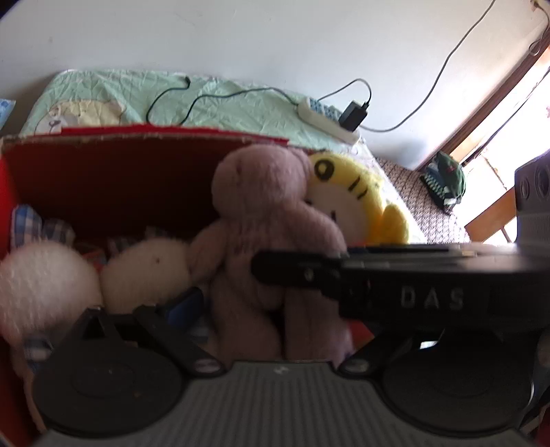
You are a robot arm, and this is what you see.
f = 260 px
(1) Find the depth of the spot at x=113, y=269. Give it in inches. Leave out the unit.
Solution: 4.8
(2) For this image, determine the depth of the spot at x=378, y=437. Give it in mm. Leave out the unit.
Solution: 36
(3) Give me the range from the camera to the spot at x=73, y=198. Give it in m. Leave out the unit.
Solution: 0.148
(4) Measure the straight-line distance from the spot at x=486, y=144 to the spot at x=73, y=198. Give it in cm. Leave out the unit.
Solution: 211.0
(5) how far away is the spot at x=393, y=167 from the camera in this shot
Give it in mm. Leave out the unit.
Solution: 1065
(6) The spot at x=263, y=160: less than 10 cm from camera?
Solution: No
